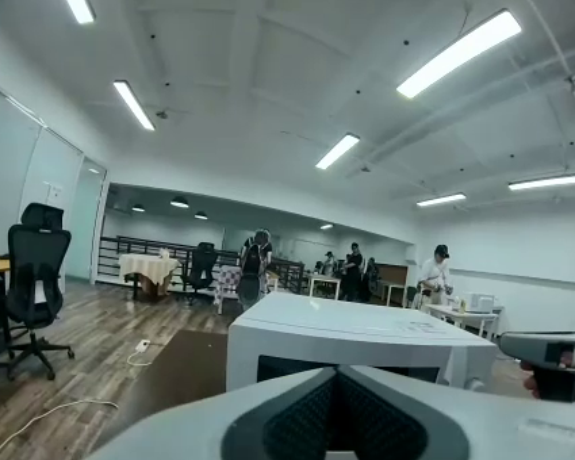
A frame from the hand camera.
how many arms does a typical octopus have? A typical octopus has eight arms.
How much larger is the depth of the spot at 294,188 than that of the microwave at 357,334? The depth gap between the microwave at 357,334 and the farther spot at 294,188 is 4.73 meters.
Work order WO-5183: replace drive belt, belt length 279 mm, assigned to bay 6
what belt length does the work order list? 279 mm
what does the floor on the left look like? It has a wood-plank pattern in mixed brown and grey tones.
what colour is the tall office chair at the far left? Black
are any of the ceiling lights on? Yes, several are lit.
